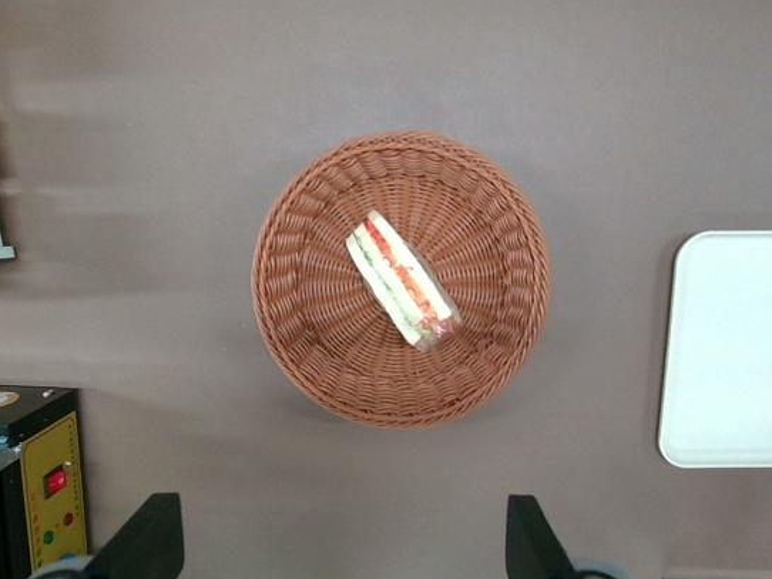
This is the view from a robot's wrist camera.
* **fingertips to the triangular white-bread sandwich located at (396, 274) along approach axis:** 36cm.
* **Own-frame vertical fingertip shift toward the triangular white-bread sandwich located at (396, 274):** Up.
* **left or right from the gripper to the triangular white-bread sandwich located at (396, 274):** Right.
